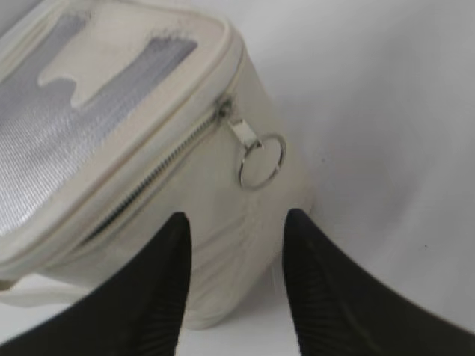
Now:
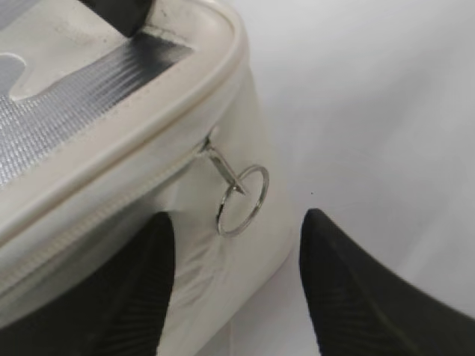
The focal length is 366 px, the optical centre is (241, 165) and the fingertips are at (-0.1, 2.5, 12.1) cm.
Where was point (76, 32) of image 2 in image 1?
[110, 46]
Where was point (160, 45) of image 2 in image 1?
[172, 46]
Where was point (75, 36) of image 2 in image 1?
[110, 49]
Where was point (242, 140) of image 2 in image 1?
[254, 113]
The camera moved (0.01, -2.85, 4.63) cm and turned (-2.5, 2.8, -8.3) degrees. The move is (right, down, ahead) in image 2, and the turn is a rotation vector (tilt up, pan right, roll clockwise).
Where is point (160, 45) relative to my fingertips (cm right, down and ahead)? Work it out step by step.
Match in image 1: (172, 46)
Lens distortion: small
Corrected for the turn = (172, 46) rotated by (2.5, -2.8, 8.3) degrees = (172, 17)
Shift in y = 17 - 45 = -28 px
Pixels from centre = 17 - 165 = -148 px
Depth = (focal length × move down - pixels from centre × move ahead) / shift = (366 × (-2.85) - (-148) × 4.63) / (-28) = (-1043.1 - (-685.24)) / (-28) = -357.86 / (-28) = 12.8 cm
Right of the camera = (x - centre x) × depth / focal length = (160 - 241) × 12.8 / 366 = -2.8 cm
Down from the camera = (y - centre y) × depth / focal length = (45 - 165) × 12.8 / 366 = -4.2 cm
Offset = (right, down, depth) - fingertips = (-2.8, -4.2, 12.8) - (-0.1, 2.5, 12.1) = (-2.7, -6.7, 0.7) cm
If I closed now, would that point be between the fingertips? no
